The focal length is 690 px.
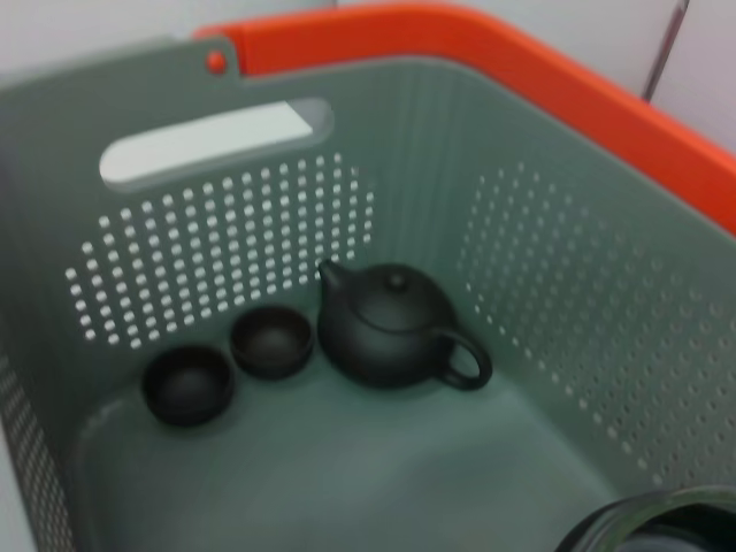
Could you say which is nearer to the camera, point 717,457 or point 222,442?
point 717,457

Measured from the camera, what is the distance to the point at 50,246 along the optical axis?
30.0cm

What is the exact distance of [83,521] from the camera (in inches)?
12.62

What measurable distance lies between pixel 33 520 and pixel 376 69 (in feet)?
0.775

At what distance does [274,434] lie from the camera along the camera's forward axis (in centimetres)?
36.5

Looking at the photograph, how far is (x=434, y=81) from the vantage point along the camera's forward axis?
0.341 m

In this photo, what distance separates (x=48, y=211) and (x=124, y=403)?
0.124m

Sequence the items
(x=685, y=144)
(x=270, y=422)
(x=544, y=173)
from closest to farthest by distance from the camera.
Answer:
(x=685, y=144) → (x=544, y=173) → (x=270, y=422)

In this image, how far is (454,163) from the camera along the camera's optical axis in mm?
367

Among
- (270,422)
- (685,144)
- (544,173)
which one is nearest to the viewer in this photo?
(685,144)

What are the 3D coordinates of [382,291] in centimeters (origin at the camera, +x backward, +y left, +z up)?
(-37.4, -0.4, -0.6)

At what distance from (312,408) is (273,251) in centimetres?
8.8

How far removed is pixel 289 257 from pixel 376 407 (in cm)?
9.6

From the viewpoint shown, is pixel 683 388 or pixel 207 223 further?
pixel 207 223

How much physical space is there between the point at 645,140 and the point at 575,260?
0.070m

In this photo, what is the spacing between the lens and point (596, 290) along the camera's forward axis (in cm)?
32.2

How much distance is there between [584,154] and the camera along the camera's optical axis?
0.299 meters

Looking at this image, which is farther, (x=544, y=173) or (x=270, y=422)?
(x=270, y=422)

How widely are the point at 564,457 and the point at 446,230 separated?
13.8cm

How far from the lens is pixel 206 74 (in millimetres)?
295

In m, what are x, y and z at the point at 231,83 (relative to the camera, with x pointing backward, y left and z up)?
(-0.302, 0.062, 0.085)

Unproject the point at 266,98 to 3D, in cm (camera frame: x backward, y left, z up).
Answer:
(-31.4, 4.9, 8.2)

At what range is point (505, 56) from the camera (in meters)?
0.319
